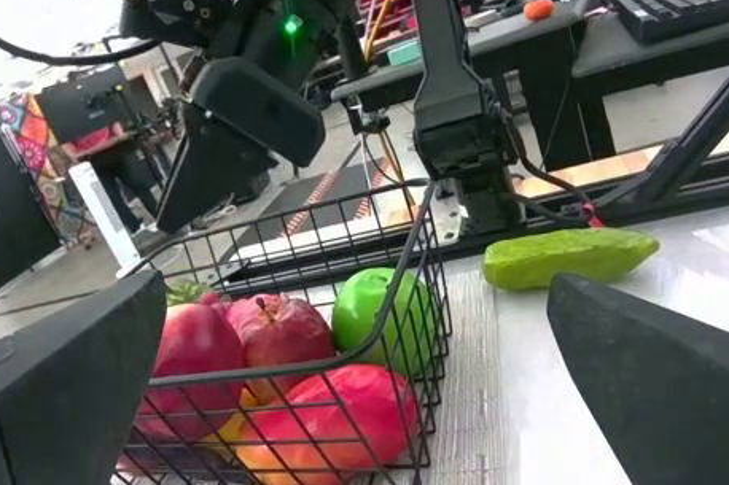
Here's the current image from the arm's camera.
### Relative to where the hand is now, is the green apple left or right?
right

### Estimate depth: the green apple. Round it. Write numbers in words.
fifteen inches

